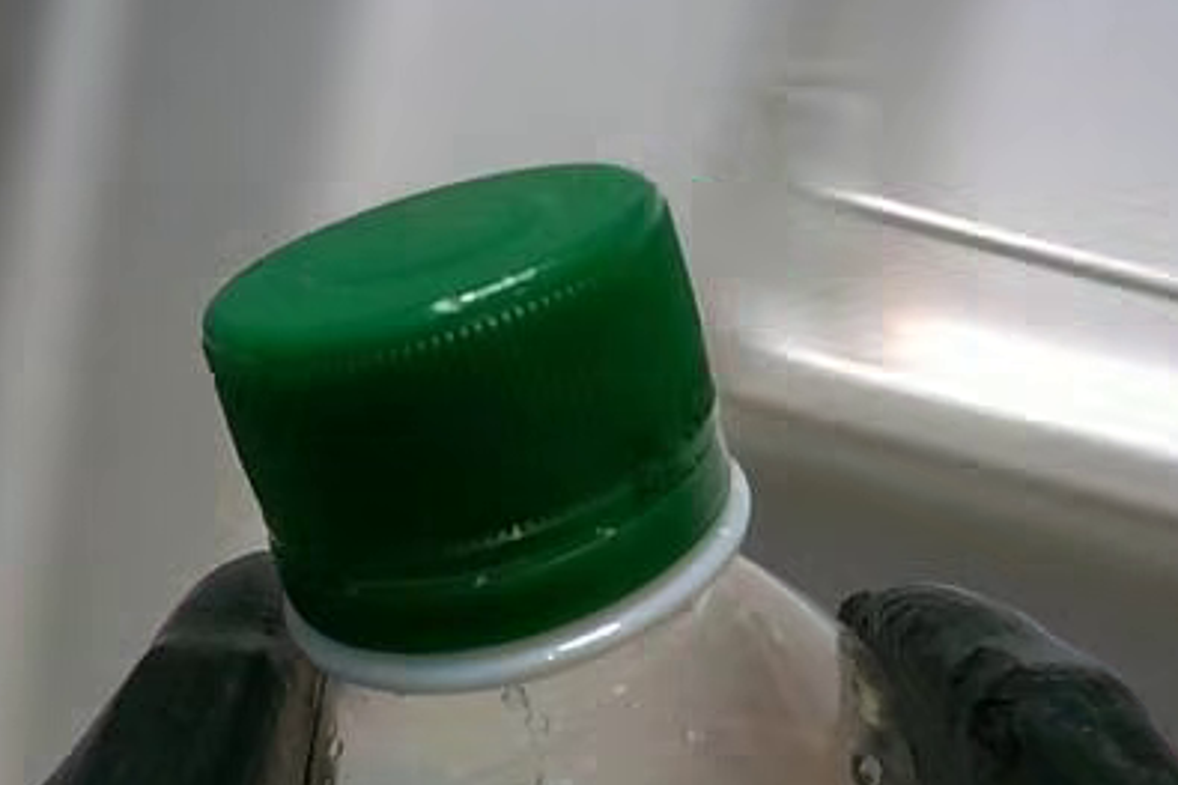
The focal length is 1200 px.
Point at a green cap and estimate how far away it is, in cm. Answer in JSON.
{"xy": [463, 380], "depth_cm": 6.4}
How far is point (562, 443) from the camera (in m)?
0.07
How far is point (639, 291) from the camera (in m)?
0.07
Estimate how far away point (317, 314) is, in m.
0.07
